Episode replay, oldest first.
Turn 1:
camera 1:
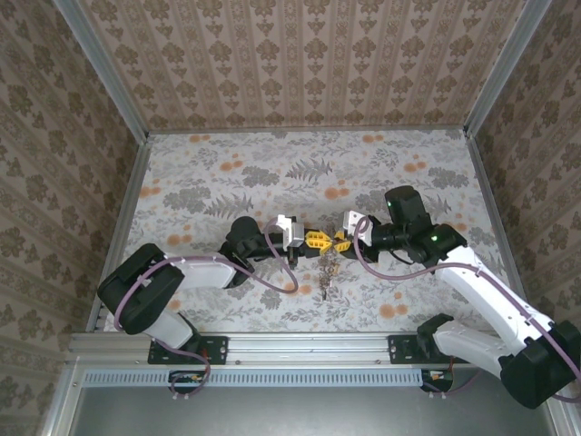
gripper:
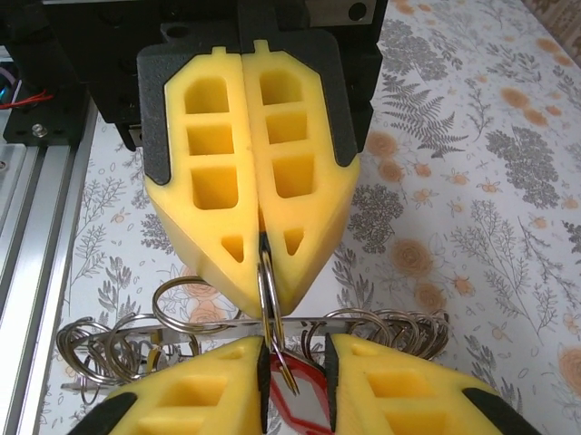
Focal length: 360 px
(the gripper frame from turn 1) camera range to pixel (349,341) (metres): 0.08
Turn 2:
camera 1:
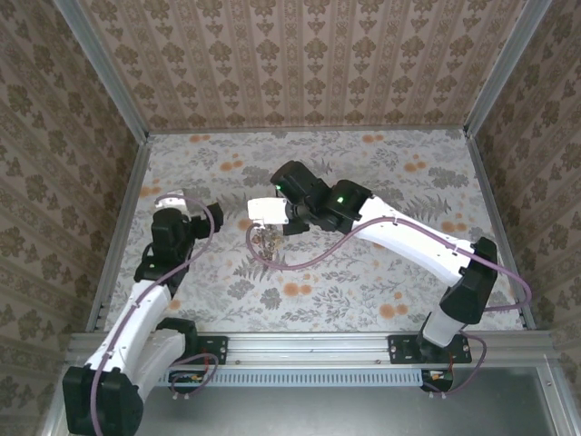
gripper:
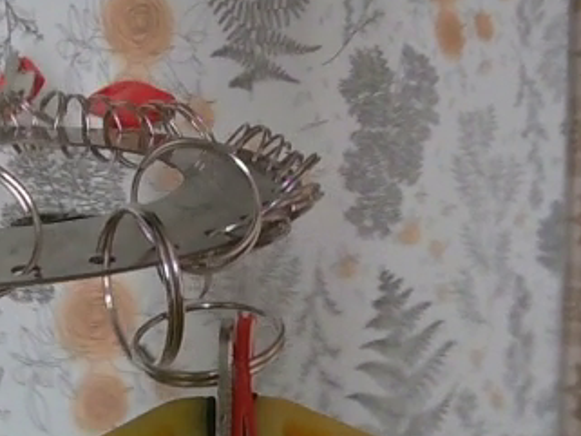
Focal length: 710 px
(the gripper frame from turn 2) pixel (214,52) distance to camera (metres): 0.37
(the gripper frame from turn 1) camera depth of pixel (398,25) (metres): 0.57
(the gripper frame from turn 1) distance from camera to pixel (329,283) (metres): 0.32
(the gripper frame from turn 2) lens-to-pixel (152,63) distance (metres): 0.35
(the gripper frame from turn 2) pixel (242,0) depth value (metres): 0.38
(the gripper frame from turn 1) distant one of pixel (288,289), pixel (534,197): pixel (534,197)
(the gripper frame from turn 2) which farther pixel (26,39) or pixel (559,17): pixel (559,17)
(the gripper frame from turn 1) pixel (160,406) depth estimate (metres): 0.06
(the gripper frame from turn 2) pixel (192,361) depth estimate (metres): 0.37
